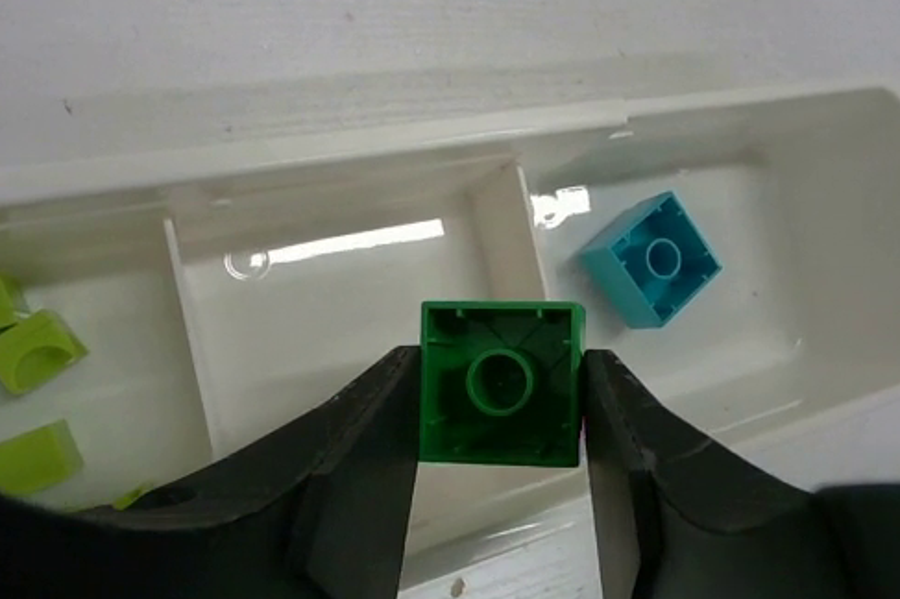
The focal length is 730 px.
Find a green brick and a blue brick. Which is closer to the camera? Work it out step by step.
Green brick: at (503, 359), depth ~ 15.1 cm
Blue brick: at (651, 261), depth ~ 23.5 cm
Compare the depths: 15.1 < 23.5
Answer: green brick
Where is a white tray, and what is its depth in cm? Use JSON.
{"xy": [231, 280], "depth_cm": 19.7}
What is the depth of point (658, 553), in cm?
6.7
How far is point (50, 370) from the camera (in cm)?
17.0
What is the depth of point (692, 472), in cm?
8.4
